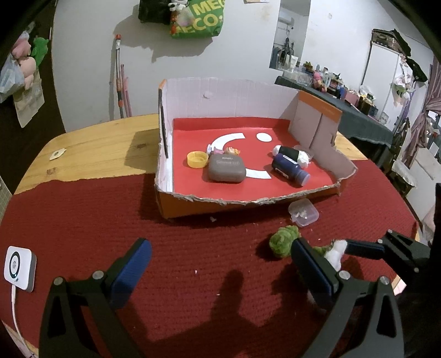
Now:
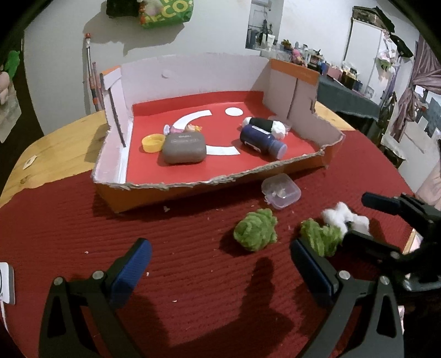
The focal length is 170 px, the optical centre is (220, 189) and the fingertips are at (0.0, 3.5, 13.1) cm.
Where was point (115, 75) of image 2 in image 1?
[164, 90]
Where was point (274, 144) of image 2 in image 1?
[300, 173]
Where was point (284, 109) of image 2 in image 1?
[307, 139]
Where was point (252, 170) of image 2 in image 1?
[287, 196]
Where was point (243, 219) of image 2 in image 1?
[276, 232]
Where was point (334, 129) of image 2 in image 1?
[349, 163]
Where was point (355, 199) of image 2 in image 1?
[361, 223]
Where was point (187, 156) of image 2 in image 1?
[230, 176]
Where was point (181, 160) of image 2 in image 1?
[225, 179]
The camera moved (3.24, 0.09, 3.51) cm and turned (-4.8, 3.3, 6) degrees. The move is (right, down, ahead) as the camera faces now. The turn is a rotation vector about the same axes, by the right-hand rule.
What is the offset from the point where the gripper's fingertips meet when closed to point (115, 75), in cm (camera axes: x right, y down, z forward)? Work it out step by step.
Match in image 1: (164, 90)
Lens distortion: too large to triangulate
Depth ≈ 15.5 cm
Right of the camera ≈ -14.2 cm
Down from the camera ≈ -15.3 cm
Offset = (right, down, depth) - fingertips = (-14.2, -15.3, 15.5) - (0.0, 3.5, 13.1) = (-14.2, -18.8, 2.4) cm
Between the fingers? no
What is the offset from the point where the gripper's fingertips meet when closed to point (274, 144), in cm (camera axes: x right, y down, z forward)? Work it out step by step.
Match in image 1: (300, 173)
Lens distortion: too large to triangulate
Depth ≈ 18.5 cm
Right of the camera ≈ 6.3 cm
Down from the camera ≈ -5.3 cm
Offset = (right, down, depth) - fingertips = (6.3, -5.3, 18.5) - (0.0, 3.5, 13.1) = (6.3, -8.8, 5.4) cm
Between the fingers? no
